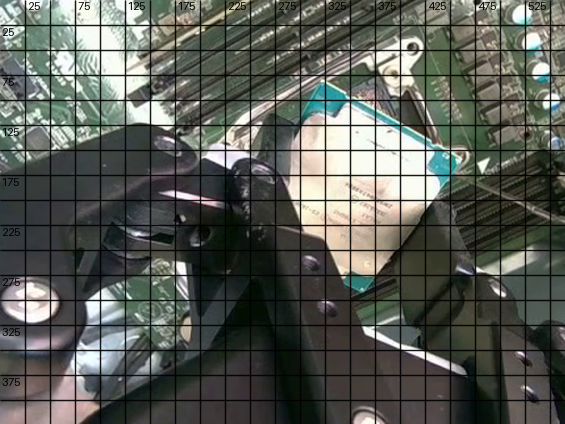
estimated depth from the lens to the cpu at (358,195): 5.7 inches.
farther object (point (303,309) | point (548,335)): Point (548,335).
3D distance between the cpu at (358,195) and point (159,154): 2.4 inches.
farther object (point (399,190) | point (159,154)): Point (399,190).
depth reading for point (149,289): 11.0 inches.
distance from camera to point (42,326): 2.4 inches.
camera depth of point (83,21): 8.7 inches.
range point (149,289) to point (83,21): 5.3 inches.
